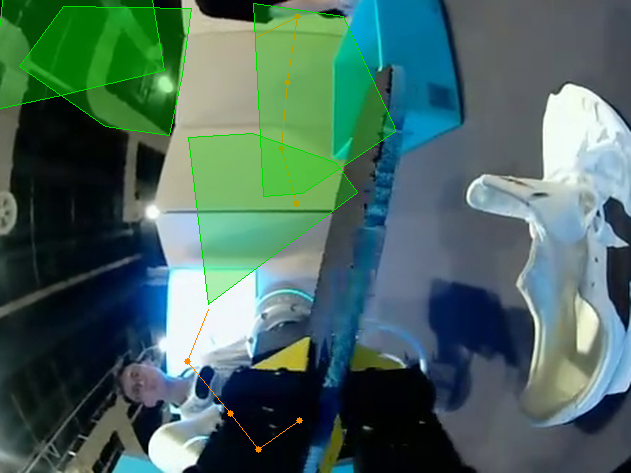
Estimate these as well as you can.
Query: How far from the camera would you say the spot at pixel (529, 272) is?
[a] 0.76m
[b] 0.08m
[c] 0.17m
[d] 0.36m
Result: c
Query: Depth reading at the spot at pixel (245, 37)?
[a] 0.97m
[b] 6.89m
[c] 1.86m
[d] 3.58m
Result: c
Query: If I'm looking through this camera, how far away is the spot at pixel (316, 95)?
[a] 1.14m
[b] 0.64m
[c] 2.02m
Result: c
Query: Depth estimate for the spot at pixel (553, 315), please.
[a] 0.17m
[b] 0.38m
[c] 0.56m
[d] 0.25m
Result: a
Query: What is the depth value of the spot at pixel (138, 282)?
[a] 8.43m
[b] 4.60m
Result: b
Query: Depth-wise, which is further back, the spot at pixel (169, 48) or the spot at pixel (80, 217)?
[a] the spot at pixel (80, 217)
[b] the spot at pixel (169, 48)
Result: b
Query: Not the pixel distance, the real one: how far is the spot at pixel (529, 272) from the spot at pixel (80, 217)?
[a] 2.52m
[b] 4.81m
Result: b
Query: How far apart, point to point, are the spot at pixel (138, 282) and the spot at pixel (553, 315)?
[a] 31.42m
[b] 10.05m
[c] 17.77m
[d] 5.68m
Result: d
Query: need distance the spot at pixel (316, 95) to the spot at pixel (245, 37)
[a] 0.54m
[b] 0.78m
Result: b
